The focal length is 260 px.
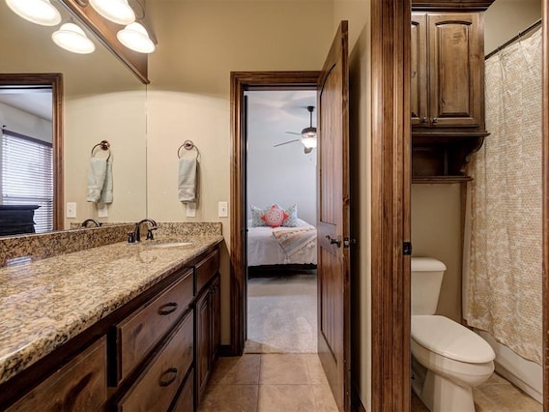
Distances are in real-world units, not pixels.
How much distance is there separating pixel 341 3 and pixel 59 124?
1.93 meters

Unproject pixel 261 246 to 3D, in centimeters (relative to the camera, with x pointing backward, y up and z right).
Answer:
(-405, -62, -21)

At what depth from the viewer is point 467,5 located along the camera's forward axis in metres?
1.73

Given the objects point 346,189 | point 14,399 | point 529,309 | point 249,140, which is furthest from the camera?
point 249,140

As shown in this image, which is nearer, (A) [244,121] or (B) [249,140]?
(A) [244,121]

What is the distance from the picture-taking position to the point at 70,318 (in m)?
0.52

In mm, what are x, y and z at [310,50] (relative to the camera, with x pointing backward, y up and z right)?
(-2074, 1230, 286)

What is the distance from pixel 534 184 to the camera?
63.0 inches

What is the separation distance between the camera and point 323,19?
2072mm

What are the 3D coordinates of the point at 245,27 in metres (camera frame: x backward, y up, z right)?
(-2.08, 1.42, -0.23)

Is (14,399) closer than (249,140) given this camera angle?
Yes

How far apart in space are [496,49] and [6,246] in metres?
2.95

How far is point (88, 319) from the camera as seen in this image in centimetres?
55

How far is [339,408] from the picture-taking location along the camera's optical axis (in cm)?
141

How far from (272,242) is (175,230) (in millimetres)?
2173

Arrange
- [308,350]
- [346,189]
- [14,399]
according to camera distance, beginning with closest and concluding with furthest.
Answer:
1. [14,399]
2. [346,189]
3. [308,350]

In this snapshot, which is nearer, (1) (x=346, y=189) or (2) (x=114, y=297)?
(2) (x=114, y=297)

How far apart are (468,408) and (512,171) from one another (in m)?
1.43

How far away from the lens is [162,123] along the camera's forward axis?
2.09 metres

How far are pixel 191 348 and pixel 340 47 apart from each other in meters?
1.71

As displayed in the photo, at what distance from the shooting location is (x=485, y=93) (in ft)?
6.05

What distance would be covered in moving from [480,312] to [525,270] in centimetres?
46

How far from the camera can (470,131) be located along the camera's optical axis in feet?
5.88
